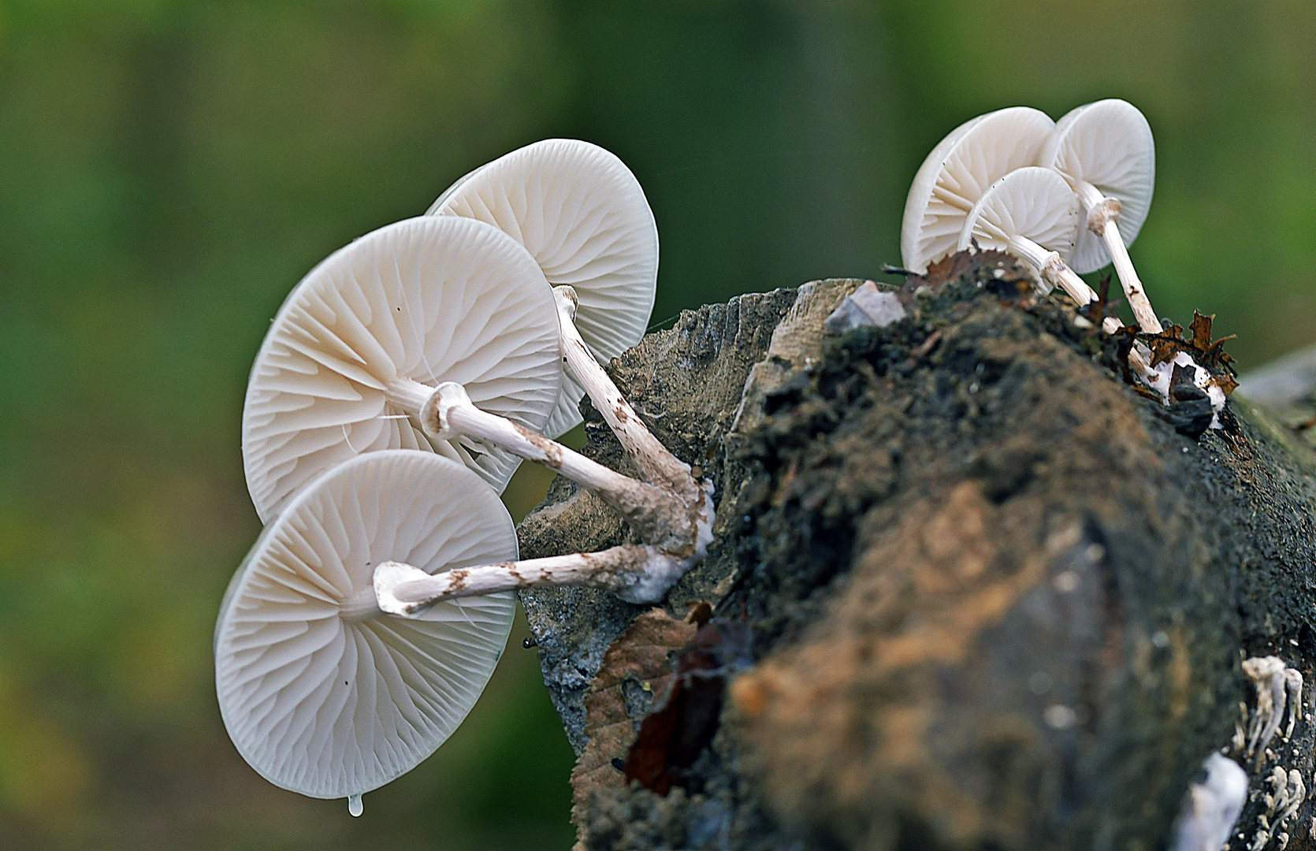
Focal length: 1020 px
The distance from the camera to the cluster of white mushroom at x=436, y=466 is 14 centimetres.
The extra depth of the mushroom cap at x=359, y=663 over pixel x=1139, y=611 is 7 centimetres.
The z-distance from the camera to the mushroom stem at x=529, y=574 is 15 centimetres.
A straight line from the white mushroom at x=433, y=373 to the dry brown leaf at x=611, y=699 would be 6 centimetres long.
